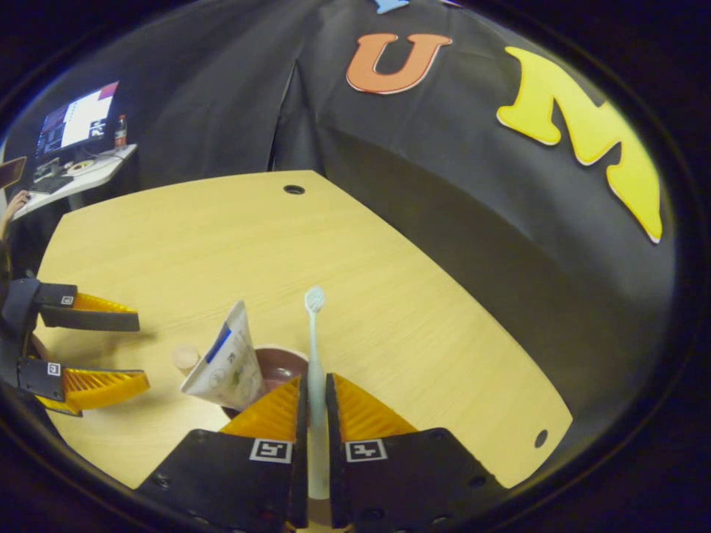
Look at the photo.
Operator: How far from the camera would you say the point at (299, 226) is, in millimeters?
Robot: About 453 mm.
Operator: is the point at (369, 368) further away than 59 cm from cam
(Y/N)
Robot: N.
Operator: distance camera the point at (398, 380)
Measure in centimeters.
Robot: About 24.7 cm.
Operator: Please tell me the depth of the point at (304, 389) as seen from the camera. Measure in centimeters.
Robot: About 11.8 cm.
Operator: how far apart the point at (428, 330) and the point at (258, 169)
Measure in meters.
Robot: About 0.968 m.
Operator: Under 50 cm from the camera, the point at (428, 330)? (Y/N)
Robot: Y.
